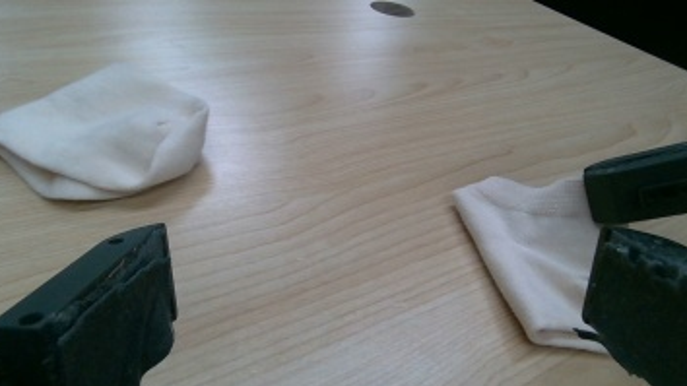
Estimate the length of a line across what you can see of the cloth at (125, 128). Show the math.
True size: about 8.8 cm
Endpoints: (20, 175), (196, 97)
Apparent size = sqrt((196 - 20)^2 + (175 - 97)^2) = 193 px
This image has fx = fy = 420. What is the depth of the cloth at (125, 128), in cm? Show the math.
Distance from the camera = focal length * true size / apparent size = 420 * 8.8 / 193 = 19.2 cm
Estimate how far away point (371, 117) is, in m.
0.28
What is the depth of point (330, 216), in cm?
20.2
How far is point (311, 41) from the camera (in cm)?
35.6
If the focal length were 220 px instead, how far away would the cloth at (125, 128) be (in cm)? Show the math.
Distance from the camera = focal length * true size / apparent size = 220 * 8.8 / 193 = 10.0 cm
